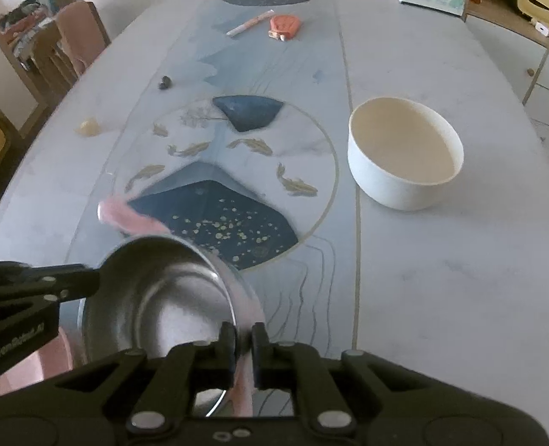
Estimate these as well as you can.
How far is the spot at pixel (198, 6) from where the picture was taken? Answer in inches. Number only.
23.2
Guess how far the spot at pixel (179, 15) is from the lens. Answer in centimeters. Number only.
57.1
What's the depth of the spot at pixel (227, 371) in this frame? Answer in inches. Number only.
3.5
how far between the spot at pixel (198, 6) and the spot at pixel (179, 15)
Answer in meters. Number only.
0.056
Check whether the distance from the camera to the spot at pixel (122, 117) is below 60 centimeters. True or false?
True.
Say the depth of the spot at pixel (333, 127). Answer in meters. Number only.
0.345
